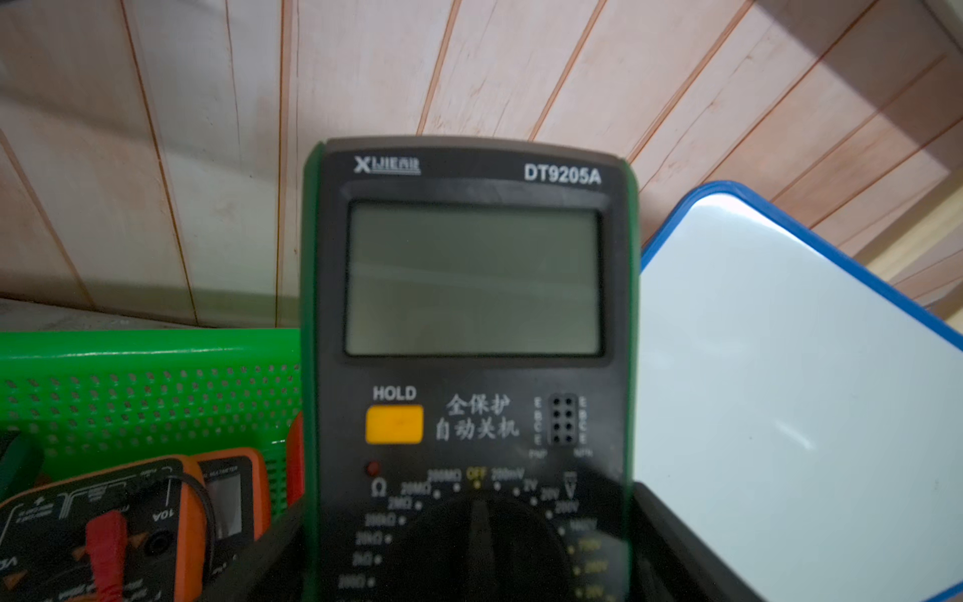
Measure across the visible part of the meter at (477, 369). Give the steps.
Real size ≈ 6.9 cm
Opposite edges: (303, 369), (633, 369)
Size in the image = 633 − 303 = 330 px
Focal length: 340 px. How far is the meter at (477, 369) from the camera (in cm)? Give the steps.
Distance = focal length × real size / size in the image = 340 × 6.9 / 330 = 7.1 cm
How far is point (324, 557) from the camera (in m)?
0.066
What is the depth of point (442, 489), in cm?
6.7
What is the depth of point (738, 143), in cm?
22.6
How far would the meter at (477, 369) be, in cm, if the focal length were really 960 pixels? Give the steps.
Distance = focal length × real size / size in the image = 960 × 6.9 / 330 = 20.1 cm
